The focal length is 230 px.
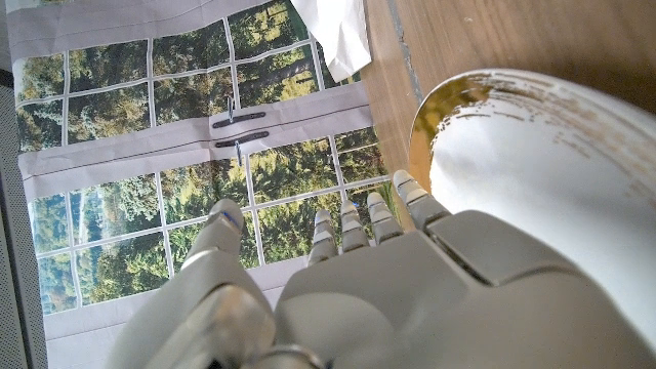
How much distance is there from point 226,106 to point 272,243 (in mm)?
314

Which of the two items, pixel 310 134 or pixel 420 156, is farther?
pixel 310 134

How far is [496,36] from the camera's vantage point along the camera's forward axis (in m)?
0.131

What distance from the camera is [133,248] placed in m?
0.495

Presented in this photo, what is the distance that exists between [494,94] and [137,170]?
638 millimetres

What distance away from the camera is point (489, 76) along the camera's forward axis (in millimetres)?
102

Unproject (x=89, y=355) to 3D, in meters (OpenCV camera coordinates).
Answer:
(-0.490, 0.320, 0.479)

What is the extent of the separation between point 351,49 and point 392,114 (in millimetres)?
123

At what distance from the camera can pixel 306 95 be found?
53.4 centimetres

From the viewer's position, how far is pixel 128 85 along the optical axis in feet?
1.795

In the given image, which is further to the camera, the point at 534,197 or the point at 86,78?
the point at 86,78

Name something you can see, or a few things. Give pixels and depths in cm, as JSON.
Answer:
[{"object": "plate", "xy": [554, 174], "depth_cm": 10.0}]

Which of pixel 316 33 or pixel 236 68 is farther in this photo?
pixel 236 68

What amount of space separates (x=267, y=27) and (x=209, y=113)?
0.239 m

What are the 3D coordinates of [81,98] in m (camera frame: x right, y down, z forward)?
(-0.572, -0.197, 0.540)

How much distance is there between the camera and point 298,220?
50.0 centimetres

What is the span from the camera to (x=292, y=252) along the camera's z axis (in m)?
0.493

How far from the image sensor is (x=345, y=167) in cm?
51.4
